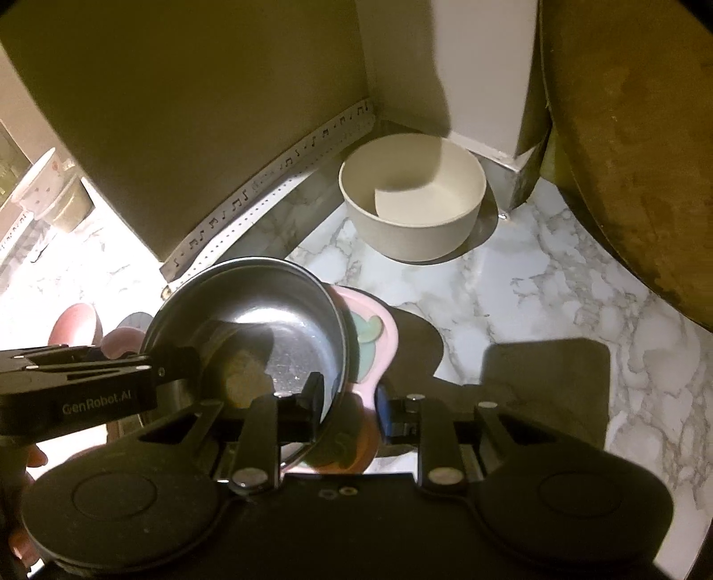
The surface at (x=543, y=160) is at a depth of 0.278 m.
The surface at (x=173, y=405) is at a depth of 0.157 m.
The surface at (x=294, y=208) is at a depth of 0.265 m.
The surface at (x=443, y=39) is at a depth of 0.186 m.
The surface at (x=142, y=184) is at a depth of 0.166 m.
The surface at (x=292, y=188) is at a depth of 0.251 m.
